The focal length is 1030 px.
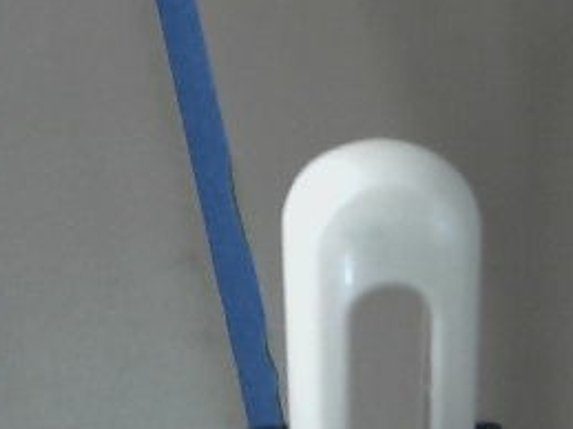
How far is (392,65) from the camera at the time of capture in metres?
0.251

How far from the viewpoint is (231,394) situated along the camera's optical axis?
0.258 meters

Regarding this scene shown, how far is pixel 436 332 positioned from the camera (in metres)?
0.143

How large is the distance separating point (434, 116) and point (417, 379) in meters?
0.063

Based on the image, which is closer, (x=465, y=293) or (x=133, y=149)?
(x=465, y=293)

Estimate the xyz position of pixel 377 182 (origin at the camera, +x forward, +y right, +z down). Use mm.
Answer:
(139, 12, -4)

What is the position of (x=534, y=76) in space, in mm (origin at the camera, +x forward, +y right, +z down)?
(248, 60, -34)

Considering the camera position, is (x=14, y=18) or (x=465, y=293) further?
(x=14, y=18)

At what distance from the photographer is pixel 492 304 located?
25.1cm

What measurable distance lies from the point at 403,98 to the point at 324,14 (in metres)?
0.029

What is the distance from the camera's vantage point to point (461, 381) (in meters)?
0.143

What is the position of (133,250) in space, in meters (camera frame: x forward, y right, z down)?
(0.259, -0.038, 0.009)

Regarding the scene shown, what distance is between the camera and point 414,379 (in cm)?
24.0

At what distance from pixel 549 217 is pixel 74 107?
121 mm

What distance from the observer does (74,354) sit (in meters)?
0.262

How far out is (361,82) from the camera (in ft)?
0.827

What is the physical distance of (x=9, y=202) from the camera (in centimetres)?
26.2

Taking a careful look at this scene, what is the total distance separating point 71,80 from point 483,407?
130mm

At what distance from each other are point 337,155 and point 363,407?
109 mm

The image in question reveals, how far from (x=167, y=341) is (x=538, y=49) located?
0.116 metres
